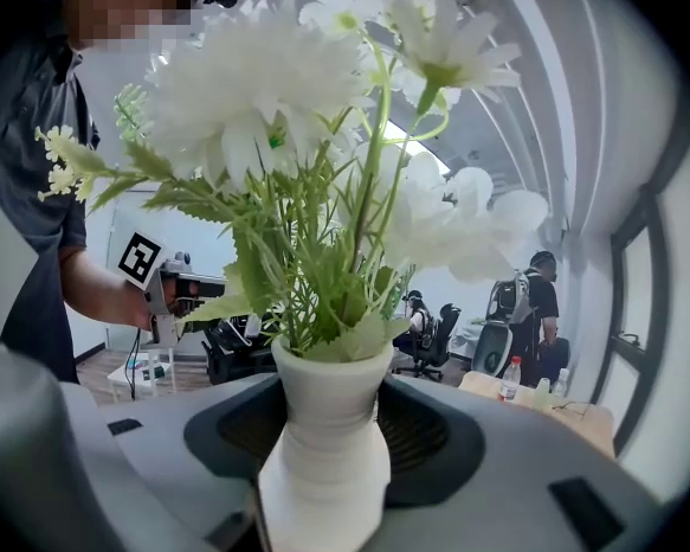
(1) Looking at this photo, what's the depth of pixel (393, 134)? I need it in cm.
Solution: about 160.4 cm
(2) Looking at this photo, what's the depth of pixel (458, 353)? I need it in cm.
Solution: about 268.3 cm
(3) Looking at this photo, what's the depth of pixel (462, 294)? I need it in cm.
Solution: about 280.9 cm
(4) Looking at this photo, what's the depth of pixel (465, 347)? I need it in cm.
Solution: about 262.9 cm
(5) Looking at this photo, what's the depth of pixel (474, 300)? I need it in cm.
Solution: about 261.9 cm
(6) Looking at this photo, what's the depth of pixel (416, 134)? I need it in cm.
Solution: about 209.6 cm
